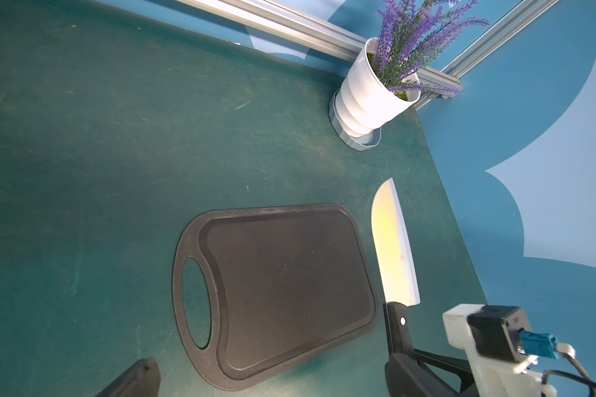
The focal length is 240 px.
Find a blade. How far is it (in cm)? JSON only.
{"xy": [389, 233], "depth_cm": 28.3}
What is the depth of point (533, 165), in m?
0.488
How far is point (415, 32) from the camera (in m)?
0.325
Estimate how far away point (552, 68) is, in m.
0.462
